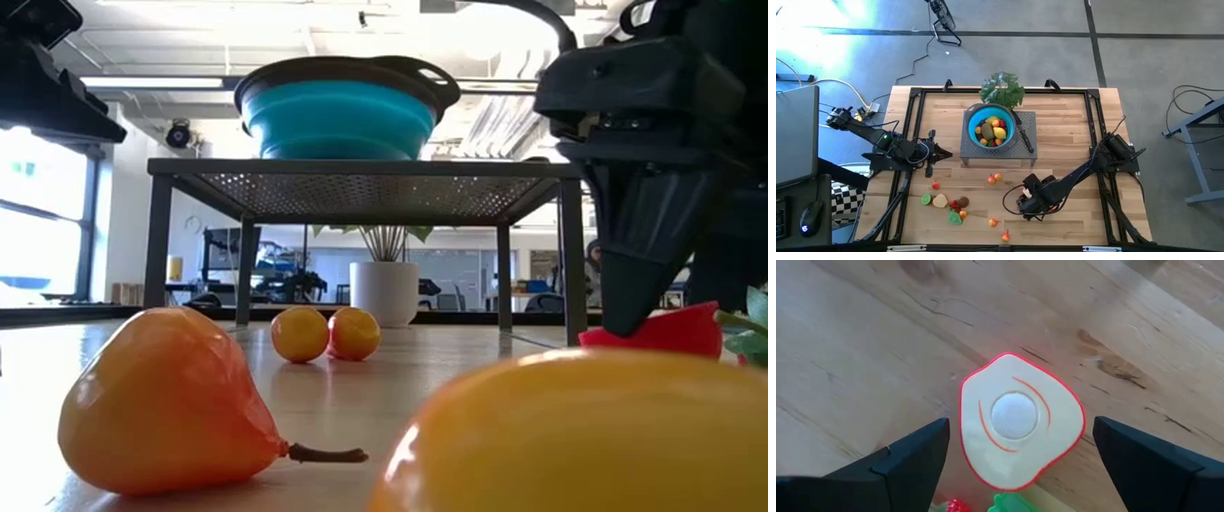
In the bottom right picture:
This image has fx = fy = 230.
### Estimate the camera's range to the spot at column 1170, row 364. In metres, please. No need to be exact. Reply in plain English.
Approximately 0.13m.

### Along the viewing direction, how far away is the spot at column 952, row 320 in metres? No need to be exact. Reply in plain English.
Its depth is about 0.13m.

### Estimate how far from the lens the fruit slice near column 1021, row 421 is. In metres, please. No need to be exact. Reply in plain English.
Estimated at 0.10m.

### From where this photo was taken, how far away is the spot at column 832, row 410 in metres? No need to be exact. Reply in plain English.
I'd estimate 0.13m.

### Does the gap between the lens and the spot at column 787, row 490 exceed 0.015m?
yep

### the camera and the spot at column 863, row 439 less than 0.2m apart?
yep

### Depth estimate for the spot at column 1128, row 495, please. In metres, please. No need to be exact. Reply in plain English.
Close to 0.08m.

